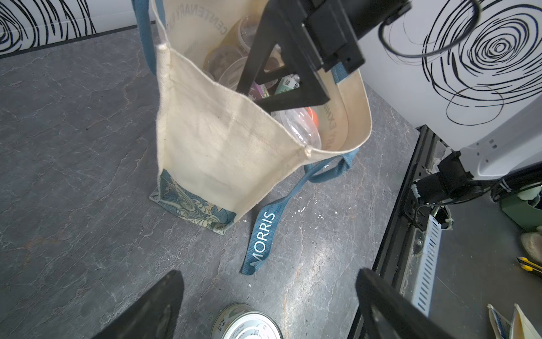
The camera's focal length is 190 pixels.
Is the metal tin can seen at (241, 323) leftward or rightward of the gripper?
left
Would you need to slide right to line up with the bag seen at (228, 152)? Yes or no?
no
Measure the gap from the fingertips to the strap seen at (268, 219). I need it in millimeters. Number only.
232
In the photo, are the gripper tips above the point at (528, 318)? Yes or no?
yes
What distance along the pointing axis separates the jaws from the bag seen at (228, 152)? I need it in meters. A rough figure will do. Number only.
0.09
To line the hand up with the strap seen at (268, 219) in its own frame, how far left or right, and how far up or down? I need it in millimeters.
2 to the left; 128 down
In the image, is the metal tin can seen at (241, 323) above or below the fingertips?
below
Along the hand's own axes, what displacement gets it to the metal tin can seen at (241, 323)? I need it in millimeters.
30 to the left; 143 down; 52 forward
